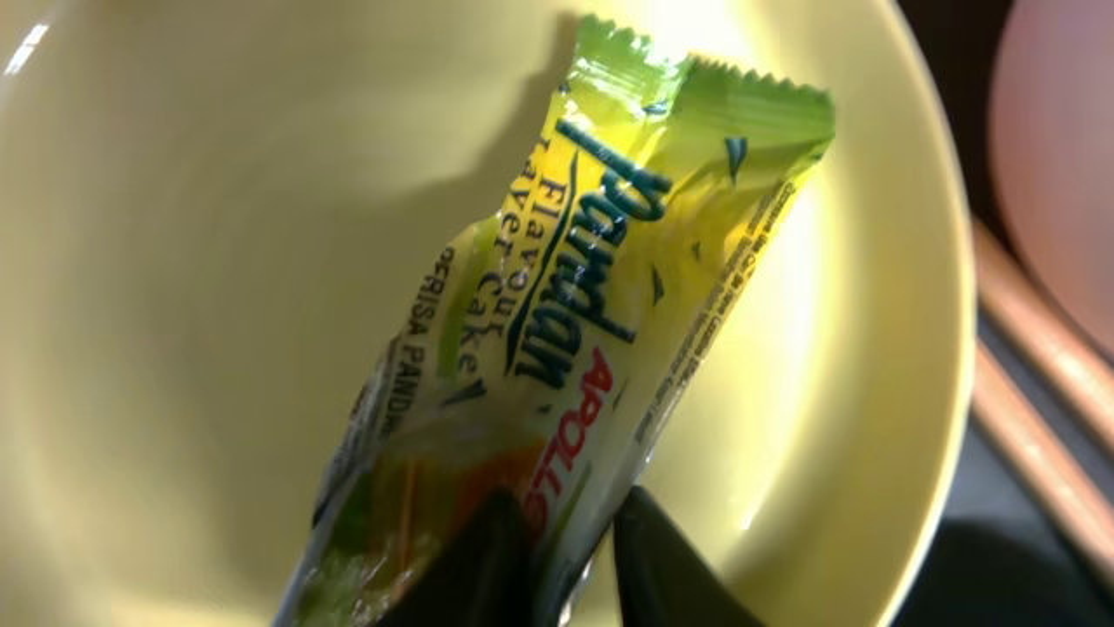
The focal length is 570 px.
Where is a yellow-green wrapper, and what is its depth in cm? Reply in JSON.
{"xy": [575, 302], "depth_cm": 8.1}
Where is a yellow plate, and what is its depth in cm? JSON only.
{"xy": [256, 145], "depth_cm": 10.6}
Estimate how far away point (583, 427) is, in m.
0.08
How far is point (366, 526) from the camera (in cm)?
8.2
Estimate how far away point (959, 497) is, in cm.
10.3
